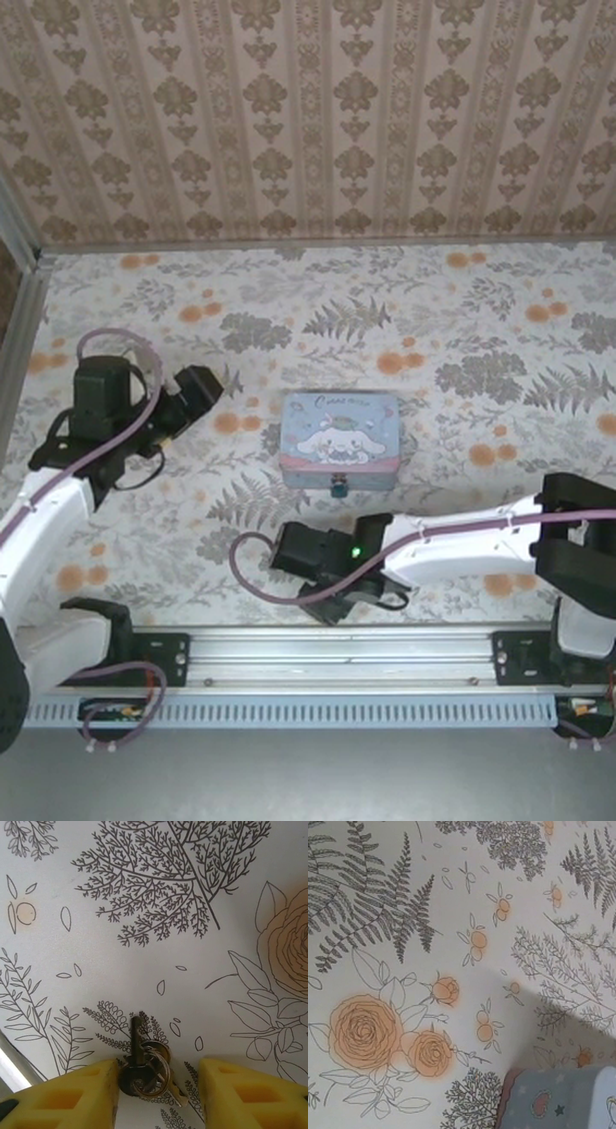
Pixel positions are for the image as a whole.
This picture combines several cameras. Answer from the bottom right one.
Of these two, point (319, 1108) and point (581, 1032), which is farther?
point (581, 1032)

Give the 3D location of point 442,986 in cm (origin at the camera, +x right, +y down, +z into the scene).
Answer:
(-1.1, 0.8, 26.0)

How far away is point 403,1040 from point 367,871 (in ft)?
0.311

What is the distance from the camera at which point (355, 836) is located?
24.3 centimetres

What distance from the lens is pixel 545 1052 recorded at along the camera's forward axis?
0.304 metres

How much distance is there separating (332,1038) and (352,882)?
3.28 inches

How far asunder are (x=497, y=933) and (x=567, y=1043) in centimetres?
10.2

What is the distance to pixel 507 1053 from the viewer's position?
0.282 m

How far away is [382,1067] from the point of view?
0.228 m

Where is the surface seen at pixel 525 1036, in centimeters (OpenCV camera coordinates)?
(4.5, 4.4, 29.4)

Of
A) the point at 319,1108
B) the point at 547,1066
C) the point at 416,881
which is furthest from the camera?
the point at 547,1066

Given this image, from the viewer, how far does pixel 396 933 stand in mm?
248

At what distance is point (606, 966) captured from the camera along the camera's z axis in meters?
0.367

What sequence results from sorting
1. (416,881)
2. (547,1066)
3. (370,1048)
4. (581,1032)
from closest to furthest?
(370,1048) → (416,881) → (547,1066) → (581,1032)

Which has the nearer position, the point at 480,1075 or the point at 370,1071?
the point at 370,1071

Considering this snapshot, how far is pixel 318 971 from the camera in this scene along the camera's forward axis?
0.714 ft

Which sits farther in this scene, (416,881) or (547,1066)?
(547,1066)

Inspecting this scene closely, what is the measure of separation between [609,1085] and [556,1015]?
0.102 meters

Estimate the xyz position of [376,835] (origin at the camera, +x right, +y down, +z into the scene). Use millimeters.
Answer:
(-48, -78, 251)

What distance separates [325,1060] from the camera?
21.2cm

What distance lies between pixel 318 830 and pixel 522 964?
153 millimetres

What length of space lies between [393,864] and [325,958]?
7.1 centimetres

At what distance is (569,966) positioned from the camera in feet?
1.103
